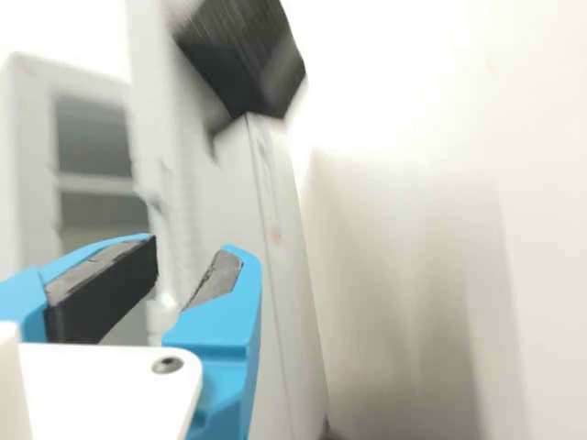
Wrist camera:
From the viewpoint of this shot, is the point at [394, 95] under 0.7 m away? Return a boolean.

True

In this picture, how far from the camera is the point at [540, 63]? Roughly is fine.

0.32 m.

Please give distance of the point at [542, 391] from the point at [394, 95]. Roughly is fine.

0.30 m.

